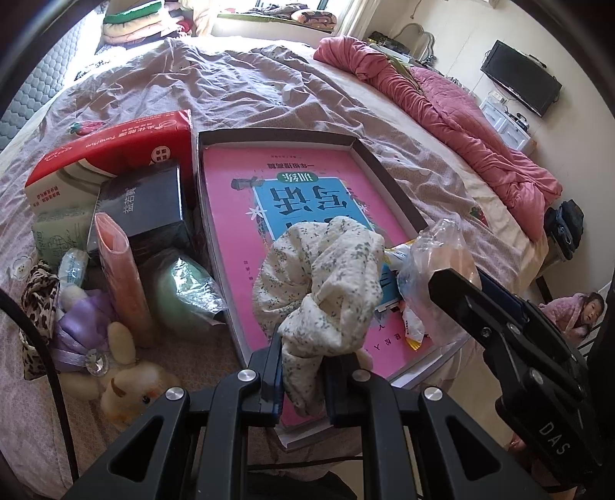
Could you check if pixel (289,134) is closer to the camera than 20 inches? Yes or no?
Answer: Yes
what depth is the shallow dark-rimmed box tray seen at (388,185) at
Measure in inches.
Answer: About 11.0 inches
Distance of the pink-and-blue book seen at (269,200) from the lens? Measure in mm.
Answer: About 229 millimetres
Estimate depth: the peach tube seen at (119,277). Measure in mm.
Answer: About 93 millimetres
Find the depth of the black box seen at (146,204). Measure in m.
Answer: About 0.127 metres
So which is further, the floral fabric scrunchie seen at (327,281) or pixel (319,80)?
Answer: Pixel (319,80)
